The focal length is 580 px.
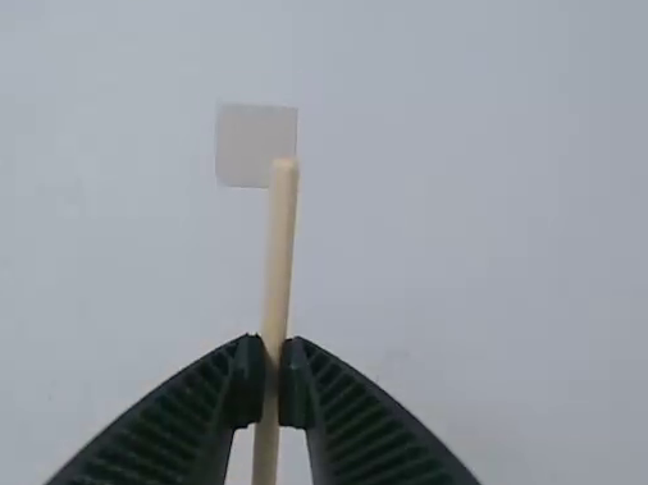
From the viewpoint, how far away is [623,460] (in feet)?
1.546

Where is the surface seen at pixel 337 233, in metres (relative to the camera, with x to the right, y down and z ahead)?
(0.010, -0.007, 0.421)

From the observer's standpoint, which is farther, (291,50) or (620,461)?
(620,461)

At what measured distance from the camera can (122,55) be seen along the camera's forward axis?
38.8cm

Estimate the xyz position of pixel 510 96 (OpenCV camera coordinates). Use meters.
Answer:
(0.129, -0.101, 0.403)

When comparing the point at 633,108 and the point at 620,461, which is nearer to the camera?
the point at 633,108

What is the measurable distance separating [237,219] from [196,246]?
0.119ft

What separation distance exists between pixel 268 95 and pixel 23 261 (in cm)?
21.6

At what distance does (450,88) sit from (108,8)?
23.6 centimetres

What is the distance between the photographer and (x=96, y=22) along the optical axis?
0.382m

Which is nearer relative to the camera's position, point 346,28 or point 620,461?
point 346,28

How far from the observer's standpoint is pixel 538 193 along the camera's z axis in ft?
1.379

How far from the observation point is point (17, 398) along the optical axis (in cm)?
44.4

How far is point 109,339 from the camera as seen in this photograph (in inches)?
17.14

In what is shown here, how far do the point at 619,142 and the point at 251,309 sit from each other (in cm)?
29.1

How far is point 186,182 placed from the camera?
409mm

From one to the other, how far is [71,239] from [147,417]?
359 millimetres

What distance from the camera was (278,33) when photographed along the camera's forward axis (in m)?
0.387

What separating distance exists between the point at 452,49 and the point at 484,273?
162 millimetres

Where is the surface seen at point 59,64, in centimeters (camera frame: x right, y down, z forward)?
(-17.9, -12.0, 38.8)

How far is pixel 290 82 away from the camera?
395 millimetres
